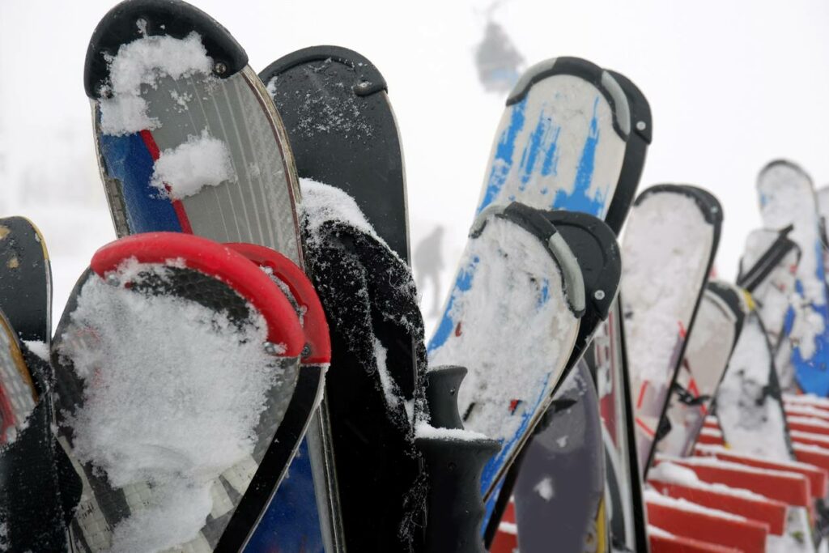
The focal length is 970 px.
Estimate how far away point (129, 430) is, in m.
0.477
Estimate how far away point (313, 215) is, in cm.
56.2
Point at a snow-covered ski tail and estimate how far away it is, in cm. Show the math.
Position in the image: (512, 325)
Opposite edges: (485, 496), (525, 206)
Span in pixels = sqrt((525 - 485)^2 + (496 - 206)^2) = 293 px
Actual span: about 21.9 cm
Distance from the camera = focal length * actual span / span in pixels = 970 * 21.9 / 293 = 72.5 cm
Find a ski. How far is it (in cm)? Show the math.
Position in the image: (663, 291)
Opposite edges: (644, 474), (678, 185)
Span in pixels = sqrt((678 - 644)^2 + (474 - 185)^2) = 291 px
Actual span: about 32.0 cm
Distance from the camera = focal length * actual span / span in pixels = 970 * 32.0 / 291 = 106.7 cm
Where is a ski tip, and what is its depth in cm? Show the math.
Position in the image: (214, 269)
Opposite edges: (119, 239), (299, 320)
Span in pixels = sqrt((299 - 119)^2 + (320 - 239)^2) = 197 px
Actual span: about 9.3 cm
Distance from the camera = focal length * actual span / span in pixels = 970 * 9.3 / 197 = 45.8 cm
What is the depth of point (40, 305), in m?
0.525
